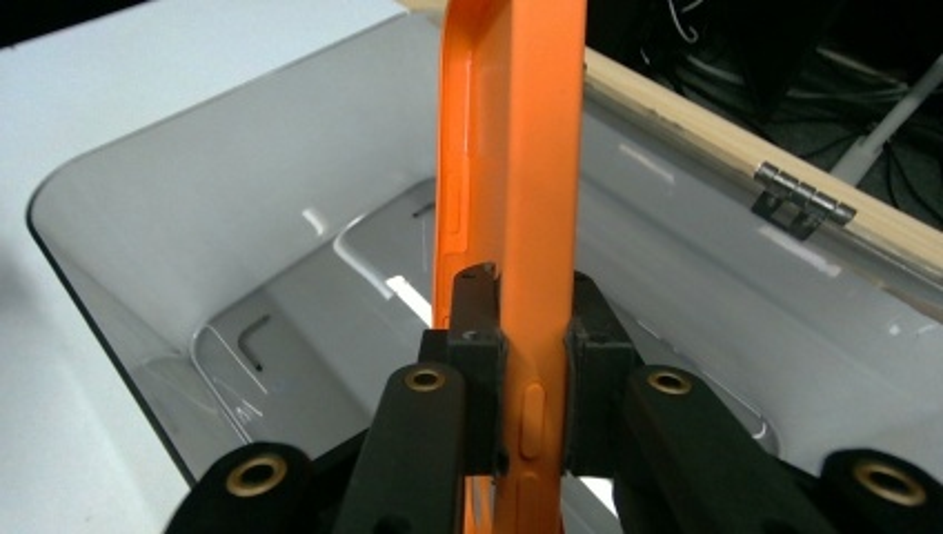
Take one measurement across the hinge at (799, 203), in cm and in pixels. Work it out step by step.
Physical size ≈ 1.5 cm
Edges: (786, 229), (810, 184)
Apparent size = √((810 - 786)² + (229 - 184)²) = 51 px
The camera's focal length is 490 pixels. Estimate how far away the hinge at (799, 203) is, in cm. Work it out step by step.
Depth = focal length × physical size / apparent size = 490 × 1.5 / 51 = 14.4 cm
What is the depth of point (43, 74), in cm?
33.6
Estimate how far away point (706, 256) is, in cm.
25.9
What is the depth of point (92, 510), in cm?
18.3
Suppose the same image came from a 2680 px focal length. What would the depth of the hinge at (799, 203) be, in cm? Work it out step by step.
Depth = focal length × physical size / apparent size = 2680 × 1.5 / 51 = 78.8 cm
